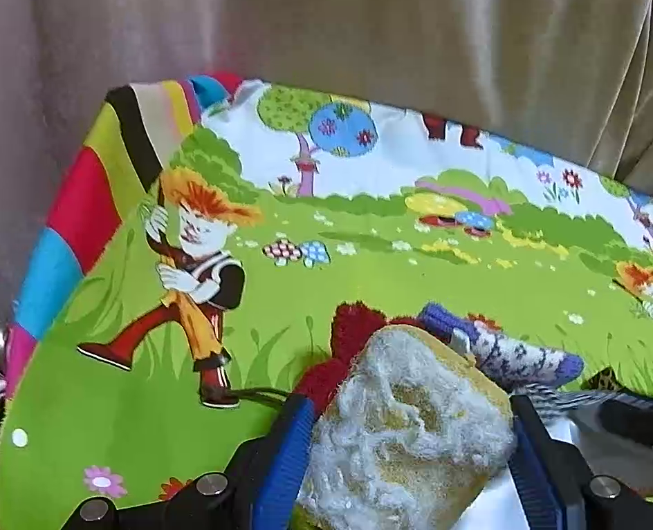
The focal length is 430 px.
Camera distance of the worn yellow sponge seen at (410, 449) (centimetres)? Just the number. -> 10.2
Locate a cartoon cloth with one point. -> (414, 289)
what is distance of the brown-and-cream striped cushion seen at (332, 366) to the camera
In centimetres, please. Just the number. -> no brown-and-cream striped cushion visible
